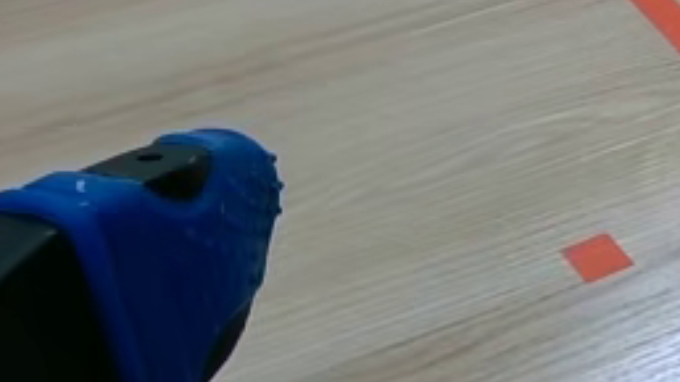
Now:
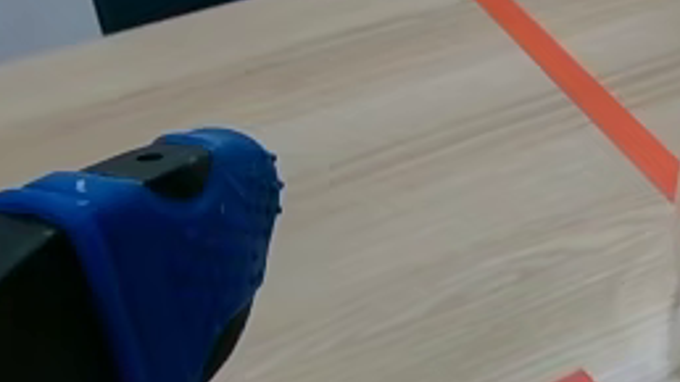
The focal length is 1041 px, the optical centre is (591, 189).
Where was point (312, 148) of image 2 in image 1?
[339, 6]
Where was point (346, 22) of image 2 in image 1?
out of view
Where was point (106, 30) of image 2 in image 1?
out of view
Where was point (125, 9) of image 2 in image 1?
out of view
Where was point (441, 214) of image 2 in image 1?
[468, 76]
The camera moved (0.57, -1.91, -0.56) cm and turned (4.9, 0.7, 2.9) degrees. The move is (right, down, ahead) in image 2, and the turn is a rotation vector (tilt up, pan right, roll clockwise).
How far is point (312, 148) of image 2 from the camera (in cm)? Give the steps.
Match in image 1: (339, 6)
Lens distortion: small
Without the rotation = (339, 6) rotated by (-4.9, -0.7, -2.9) degrees = (322, 109)
Parallax in y = 109 - 148 = -39 px
Pixels from centre = 109 - 189 = -80 px
Depth = (focal length * move down - pixels from centre * move ahead) / parallax = (1041 * (-1.91) - (-80) * (-0.56)) / (-39) = (-1988.31 - 44.8) / (-39) = -2033.11 / (-39) = 52.1 cm
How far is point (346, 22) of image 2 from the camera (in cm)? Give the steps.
Match in image 1: out of view, so can't triangulate
Estimated depth ~ 61.6 cm
